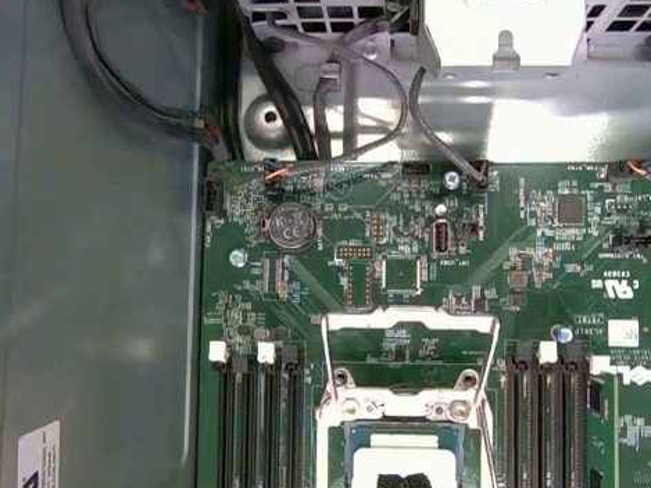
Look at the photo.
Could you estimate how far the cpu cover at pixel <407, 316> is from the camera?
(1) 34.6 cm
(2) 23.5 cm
2
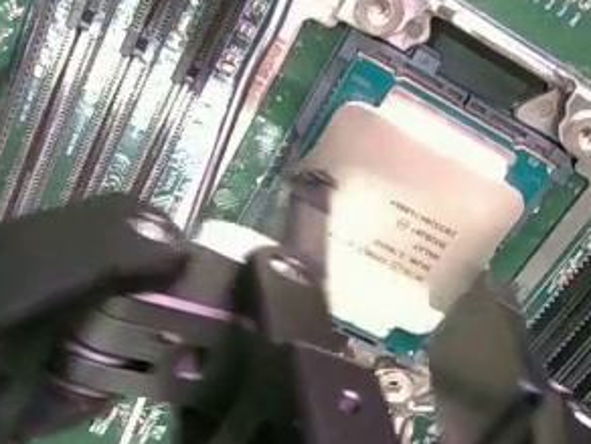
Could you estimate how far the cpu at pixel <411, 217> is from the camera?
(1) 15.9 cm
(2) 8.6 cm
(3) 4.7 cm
1
